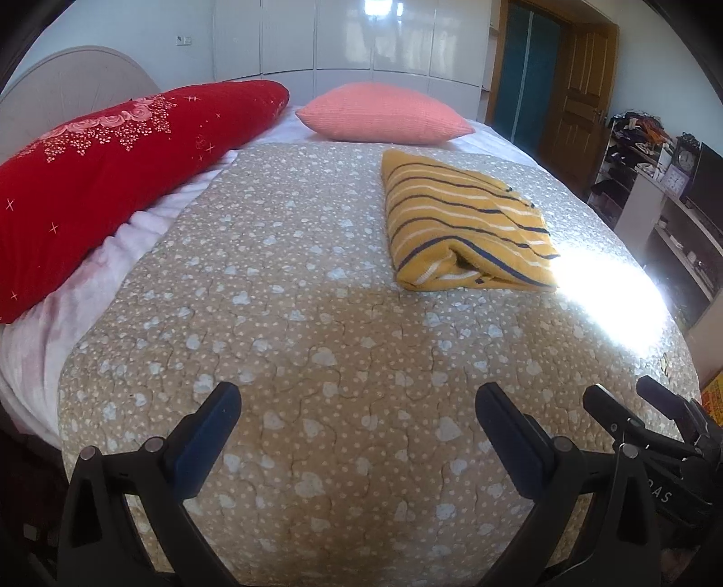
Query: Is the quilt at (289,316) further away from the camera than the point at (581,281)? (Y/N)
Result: N
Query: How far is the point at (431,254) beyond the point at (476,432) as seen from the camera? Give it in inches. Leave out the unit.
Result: 2
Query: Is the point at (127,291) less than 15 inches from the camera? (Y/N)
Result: Y
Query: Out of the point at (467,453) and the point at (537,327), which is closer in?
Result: point at (467,453)
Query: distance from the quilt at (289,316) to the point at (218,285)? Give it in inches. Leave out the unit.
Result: 4
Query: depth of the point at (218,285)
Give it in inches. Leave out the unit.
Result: 10
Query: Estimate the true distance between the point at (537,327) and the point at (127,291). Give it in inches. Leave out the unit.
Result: 18
